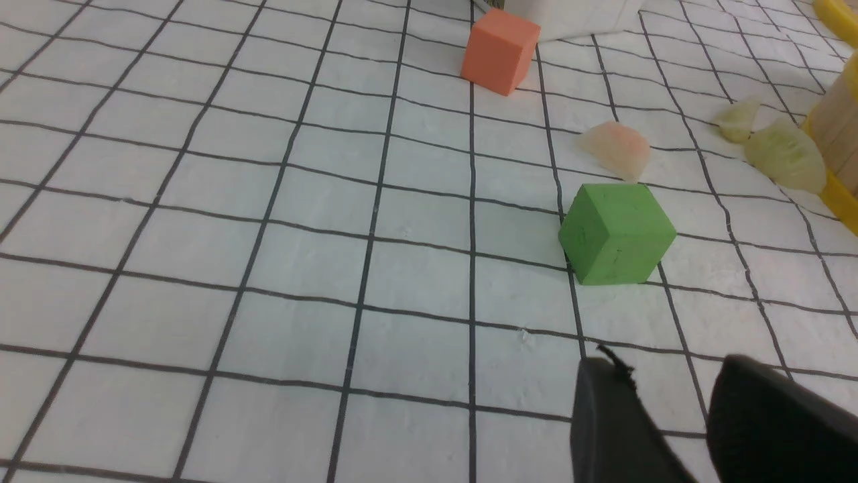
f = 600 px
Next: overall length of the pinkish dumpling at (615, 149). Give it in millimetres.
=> Around 42 mm
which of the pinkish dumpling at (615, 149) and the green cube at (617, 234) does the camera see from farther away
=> The pinkish dumpling
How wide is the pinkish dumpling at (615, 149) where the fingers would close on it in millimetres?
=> Around 28 mm
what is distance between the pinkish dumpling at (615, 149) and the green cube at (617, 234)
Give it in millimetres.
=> Around 117 mm
